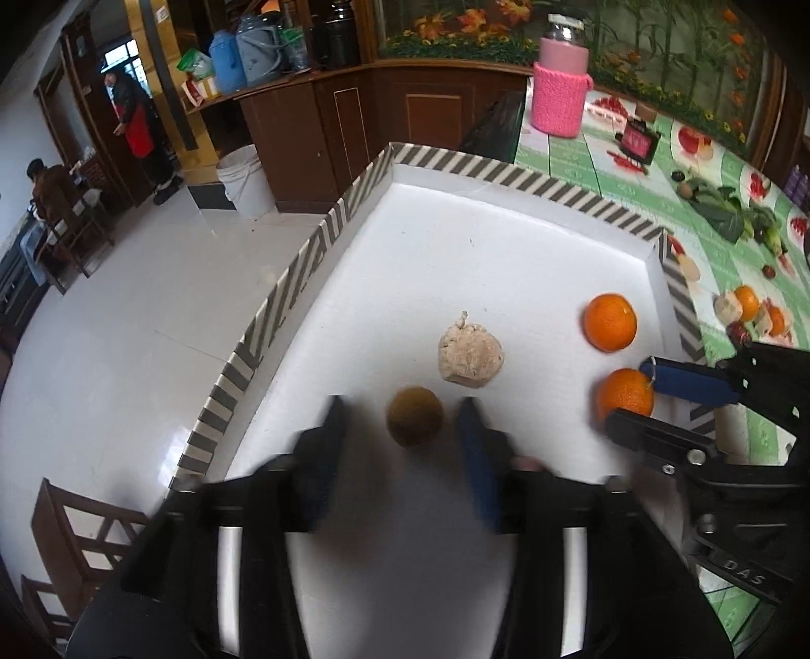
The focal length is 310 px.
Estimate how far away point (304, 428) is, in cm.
13.1
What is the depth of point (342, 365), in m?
0.148
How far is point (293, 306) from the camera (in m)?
0.144
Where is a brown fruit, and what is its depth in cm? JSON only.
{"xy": [415, 424], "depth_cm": 11.1}
